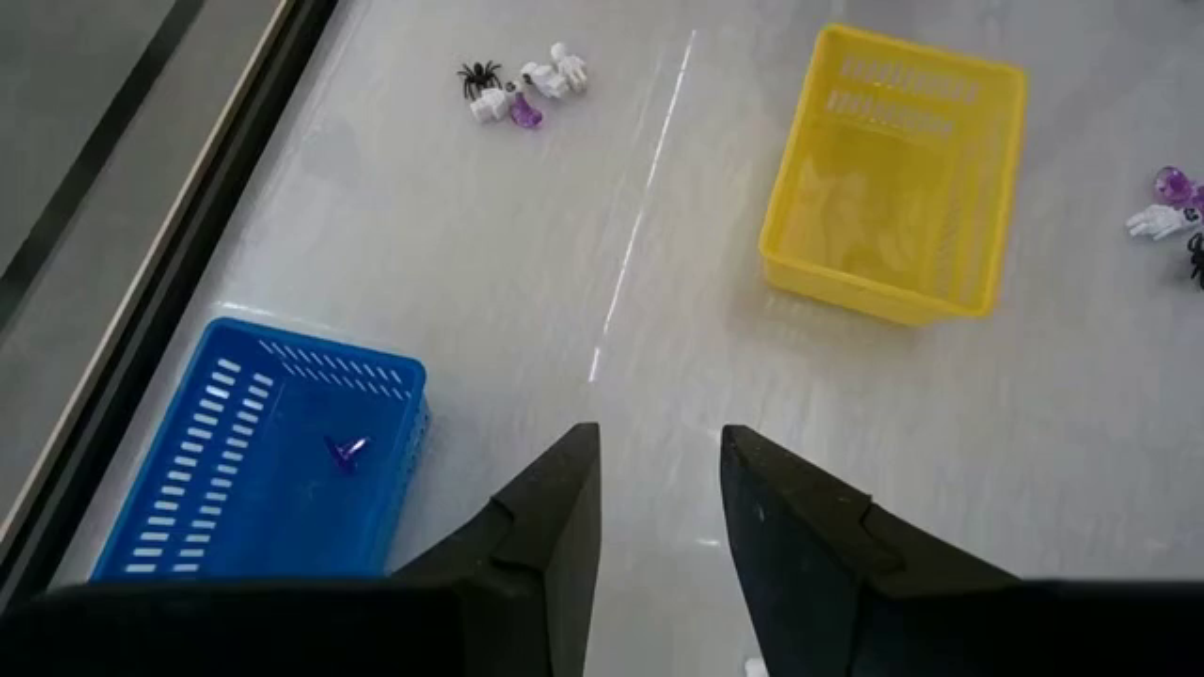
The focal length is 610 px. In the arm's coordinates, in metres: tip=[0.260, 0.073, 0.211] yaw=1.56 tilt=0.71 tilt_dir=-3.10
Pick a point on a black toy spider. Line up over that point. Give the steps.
Black toy spider: pixel (478, 76)
Going straight down, the gripper lands at: (646, 529)
Error right in the image: about -0.103 m
Error up in the image: about 0.284 m
Image right, in the arm's axes = (cos(yaw), sin(yaw)) = (cos(1.56), sin(1.56)) = (0.011, 1.000)
Image up, in the arm's axes = (-sin(yaw), cos(yaw)) = (-1.000, 0.011)
Move = error right * image right + error up * image up = -0.103 * (0.011, 1.000) + 0.284 * (-1.000, 0.011) = (-0.285, -0.100) m
New position = tip + move = (0.260, 0.073) + (-0.285, -0.100) = (-0.025, -0.027) m
Distance to move = sqrt((-0.285)^2 + (-0.100)^2) = 0.302 m
Lined up to begin with (within 0.02 m)? 0.302 >= 0.02, so no
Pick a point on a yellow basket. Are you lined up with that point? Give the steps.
Yellow basket: pixel (885, 232)
Going straight down, the gripper lands at: (646, 529)
Error right in the image: about 0.144 m
Error up in the image: about 0.167 m
Image right, in the arm's axes = (cos(yaw), sin(yaw)) = (cos(1.56), sin(1.56)) = (0.011, 1.000)
Image up, in the arm's axes = (-sin(yaw), cos(yaw)) = (-1.000, 0.011)
Move = error right * image right + error up * image up = 0.144 * (0.011, 1.000) + 0.167 * (-1.000, 0.011) = (-0.165, 0.146) m
New position = tip + move = (0.260, 0.073) + (-0.165, 0.146) = (0.095, 0.219) m
Distance to move = sqrt((-0.165)^2 + 0.146^2) = 0.220 m
Lined up (within 0.02 m)? 0.220 >= 0.02, so no
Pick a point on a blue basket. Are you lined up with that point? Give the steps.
Blue basket: pixel (249, 504)
Going straight down, the gripper lands at: (646, 529)
Error right in the image: about -0.207 m
Error up in the image: about 0.012 m
Image right, in the arm's axes = (cos(yaw), sin(yaw)) = (cos(1.56), sin(1.56)) = (0.011, 1.000)
Image up, in the arm's axes = (-sin(yaw), cos(yaw)) = (-1.000, 0.011)
Move = error right * image right + error up * image up = -0.207 * (0.011, 1.000) + 0.012 * (-1.000, 0.011) = (-0.014, -0.207) m
New position = tip + move = (0.260, 0.073) + (-0.014, -0.207) = (0.246, -0.134) m
Distance to move = sqrt((-0.014)^2 + (-0.207)^2) = 0.207 m
Lined up (within 0.02 m)? 0.207 >= 0.02, so no
